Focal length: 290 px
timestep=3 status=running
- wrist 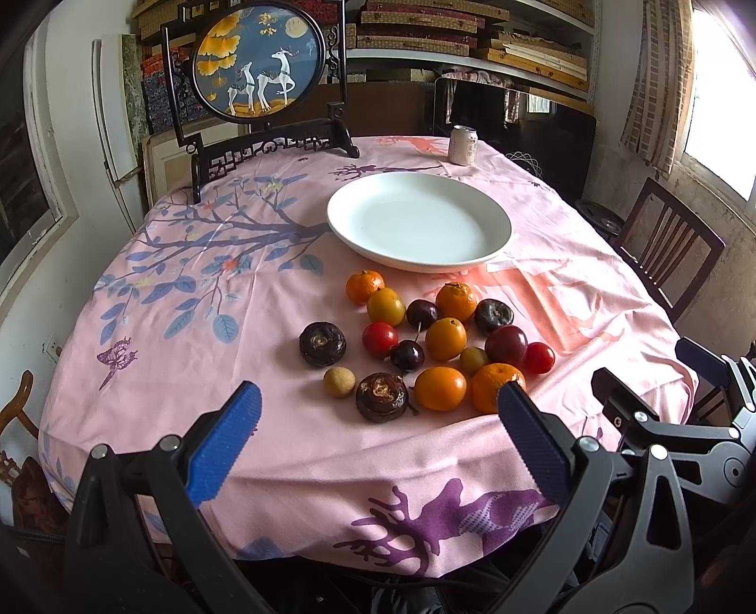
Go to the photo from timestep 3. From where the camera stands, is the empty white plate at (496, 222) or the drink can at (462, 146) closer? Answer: empty white plate
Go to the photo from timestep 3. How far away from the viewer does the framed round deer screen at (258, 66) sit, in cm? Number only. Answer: 42
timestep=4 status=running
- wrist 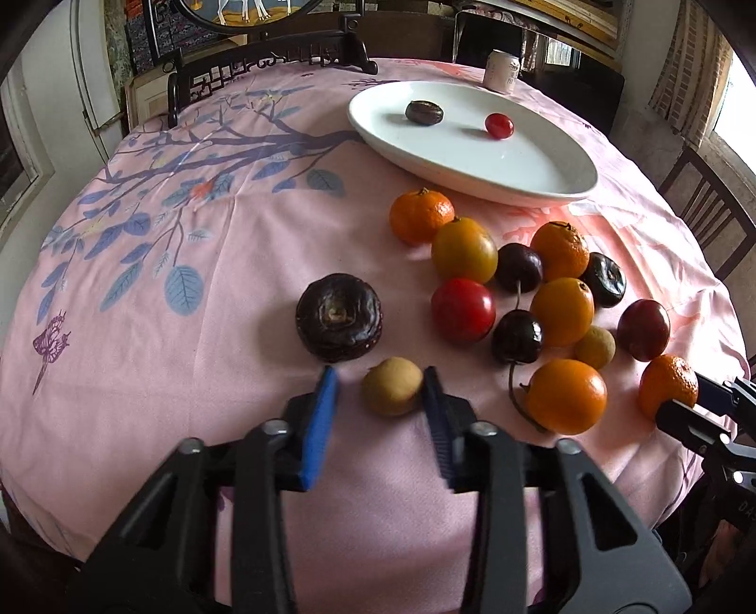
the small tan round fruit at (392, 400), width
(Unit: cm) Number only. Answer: 2
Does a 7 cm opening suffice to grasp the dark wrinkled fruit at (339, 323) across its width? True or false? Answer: True.
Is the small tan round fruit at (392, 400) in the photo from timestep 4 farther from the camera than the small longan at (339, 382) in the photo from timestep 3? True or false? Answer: False.
